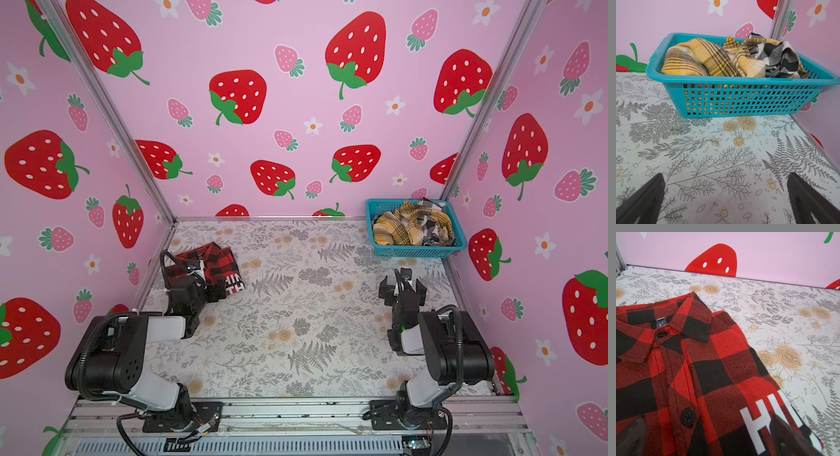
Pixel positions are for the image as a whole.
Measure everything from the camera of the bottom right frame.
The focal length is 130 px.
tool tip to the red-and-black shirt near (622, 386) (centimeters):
11.5
